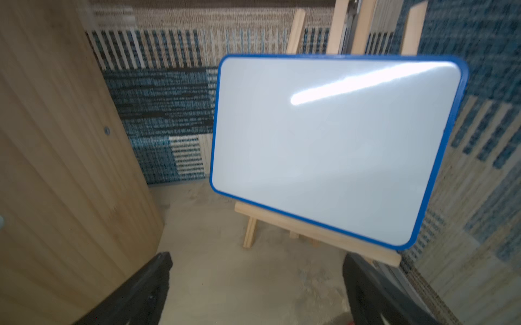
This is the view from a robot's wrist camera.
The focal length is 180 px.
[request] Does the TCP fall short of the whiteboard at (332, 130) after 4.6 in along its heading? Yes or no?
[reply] yes
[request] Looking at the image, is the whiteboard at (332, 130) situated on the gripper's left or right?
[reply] right
